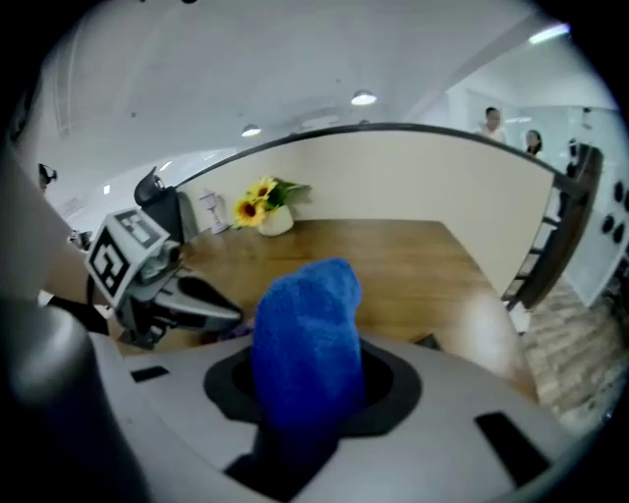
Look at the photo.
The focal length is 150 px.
Between the spot at [312, 127] and the spot at [398, 331], the lens is nearest to the spot at [398, 331].
The spot at [444, 292] lies at roughly 19.1 cm from the camera.
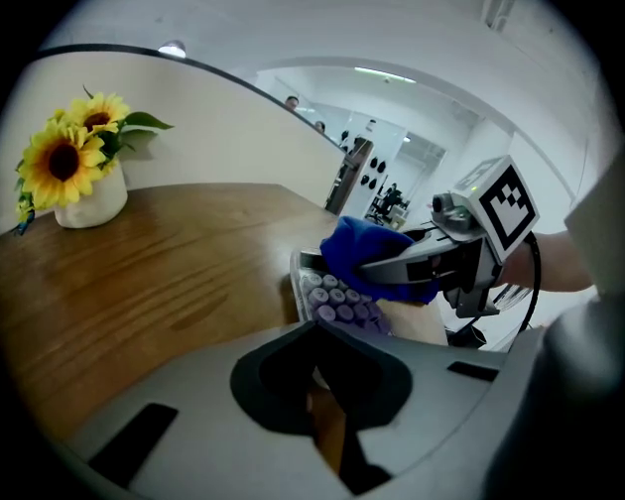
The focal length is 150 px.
Between the spot at [425, 163] and the spot at [299, 175], the lens is nearest to the spot at [299, 175].
The keys at [336, 299] lies at roughly 14.2 cm from the camera.
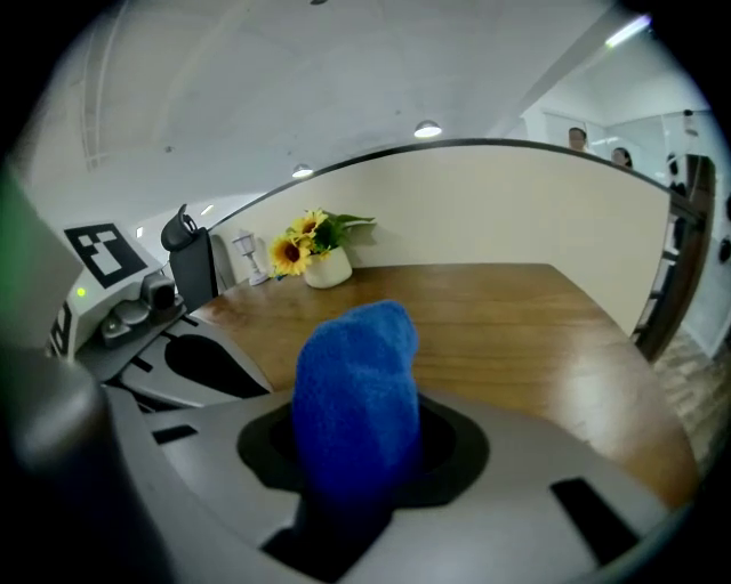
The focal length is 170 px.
Between the cloth at [356, 388] and the spot at [512, 262], the lens is nearest to the cloth at [356, 388].
The spot at [513, 195] lies at roughly 26.5 cm from the camera.
